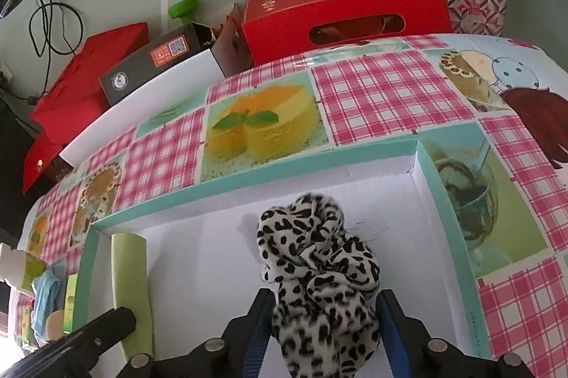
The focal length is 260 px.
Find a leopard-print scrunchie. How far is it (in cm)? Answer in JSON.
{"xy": [318, 250], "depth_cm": 12.0}
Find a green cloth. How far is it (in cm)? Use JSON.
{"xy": [132, 279], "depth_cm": 14.5}
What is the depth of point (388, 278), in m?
0.14
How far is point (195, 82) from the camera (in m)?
0.30
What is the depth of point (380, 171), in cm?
15.9
